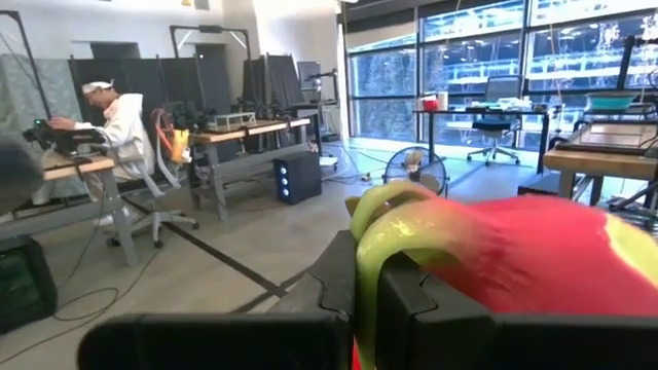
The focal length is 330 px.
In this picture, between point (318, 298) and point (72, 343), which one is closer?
point (318, 298)

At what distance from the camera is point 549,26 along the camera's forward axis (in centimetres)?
353.0

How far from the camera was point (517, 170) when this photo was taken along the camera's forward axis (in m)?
3.765

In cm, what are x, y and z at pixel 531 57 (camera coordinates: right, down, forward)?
(225.0, -147.7, 371.2)

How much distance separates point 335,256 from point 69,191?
3494mm

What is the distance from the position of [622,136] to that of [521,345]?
203.8 cm

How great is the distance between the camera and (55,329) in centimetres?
189.6

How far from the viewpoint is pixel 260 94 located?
376.9 cm

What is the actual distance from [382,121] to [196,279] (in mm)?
3782

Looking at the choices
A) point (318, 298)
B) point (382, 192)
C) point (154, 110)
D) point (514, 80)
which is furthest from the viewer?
point (514, 80)

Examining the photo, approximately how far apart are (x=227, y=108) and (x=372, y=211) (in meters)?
4.088

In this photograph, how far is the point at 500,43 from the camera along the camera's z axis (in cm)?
386.7

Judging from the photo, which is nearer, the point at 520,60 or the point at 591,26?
the point at 591,26

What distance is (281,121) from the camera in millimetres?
3574

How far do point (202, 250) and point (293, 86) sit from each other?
6.952ft

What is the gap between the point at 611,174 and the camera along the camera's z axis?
4.242ft

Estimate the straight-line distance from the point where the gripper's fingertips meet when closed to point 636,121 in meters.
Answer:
2.228

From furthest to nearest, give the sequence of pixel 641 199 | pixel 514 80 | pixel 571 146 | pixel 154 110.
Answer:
1. pixel 514 80
2. pixel 154 110
3. pixel 641 199
4. pixel 571 146

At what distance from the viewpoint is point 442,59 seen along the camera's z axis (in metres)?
4.368

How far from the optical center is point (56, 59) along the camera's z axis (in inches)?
124.79

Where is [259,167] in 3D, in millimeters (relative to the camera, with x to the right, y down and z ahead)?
(-781, -232, 3641)

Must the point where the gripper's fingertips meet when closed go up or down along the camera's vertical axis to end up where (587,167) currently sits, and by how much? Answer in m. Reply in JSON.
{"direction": "up", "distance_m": 0.106}

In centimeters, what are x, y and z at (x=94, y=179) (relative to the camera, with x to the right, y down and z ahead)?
(-177.3, -6.6, 246.7)

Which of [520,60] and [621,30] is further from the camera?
[520,60]

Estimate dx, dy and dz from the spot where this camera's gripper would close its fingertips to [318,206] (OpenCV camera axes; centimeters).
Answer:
(-14.3, 16.4, 331.7)

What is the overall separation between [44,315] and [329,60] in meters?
4.536

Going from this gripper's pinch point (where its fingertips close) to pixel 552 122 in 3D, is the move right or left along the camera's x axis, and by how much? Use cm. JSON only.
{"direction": "right", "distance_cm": 229.9}
